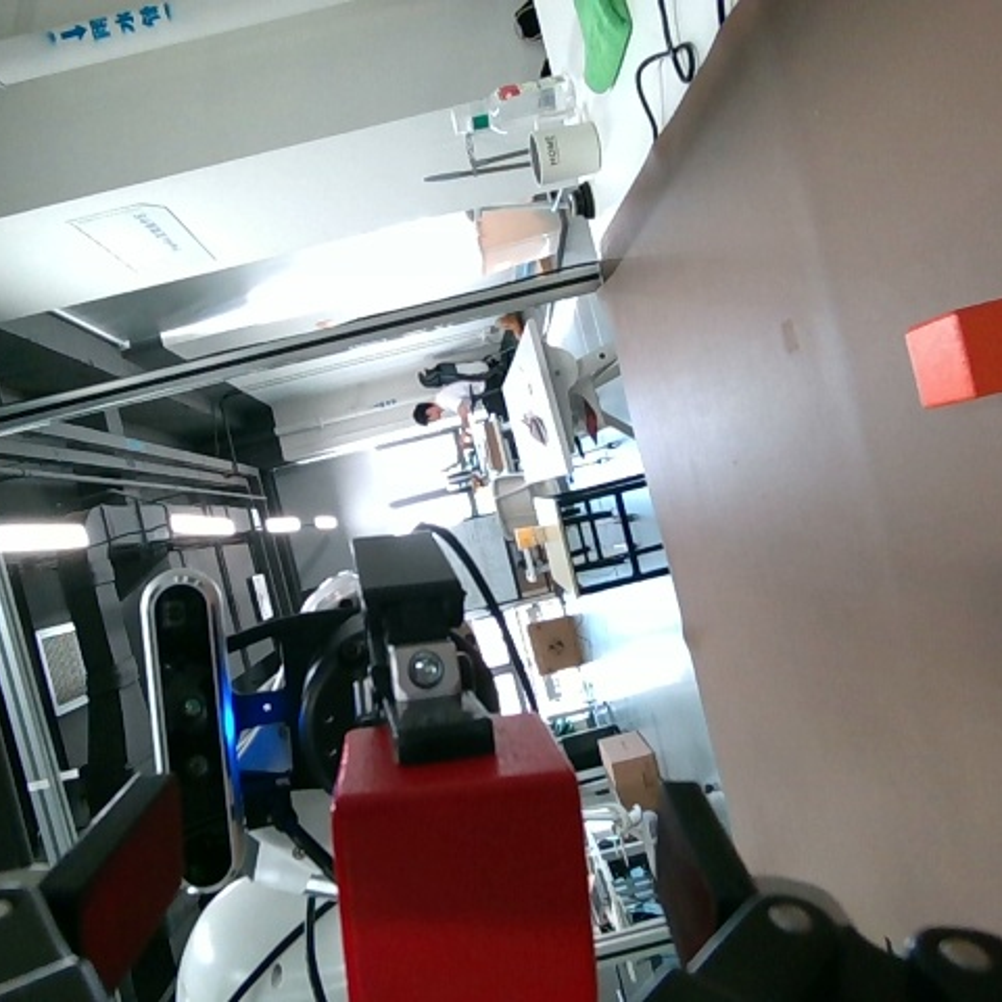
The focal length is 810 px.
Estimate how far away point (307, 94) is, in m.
2.640
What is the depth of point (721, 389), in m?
0.976
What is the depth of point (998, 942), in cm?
9.7
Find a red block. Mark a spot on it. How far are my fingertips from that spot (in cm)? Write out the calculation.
Where the fingertips would meet: pixel (425, 798), depth ≈ 16.4 cm
Red block: pixel (458, 854), depth ≈ 14.4 cm
Ahead = object depth − fingertip depth = 14.4 − 16.4 = -2.0 cm
Right of the fingertips ≈ 0.7 cm
Down from the fingertips ≈ 0.3 cm
Distance = √(ahead² + right² + down²) = √((-2.0)² + 0.7² + 0.3²) = 2.1 cm
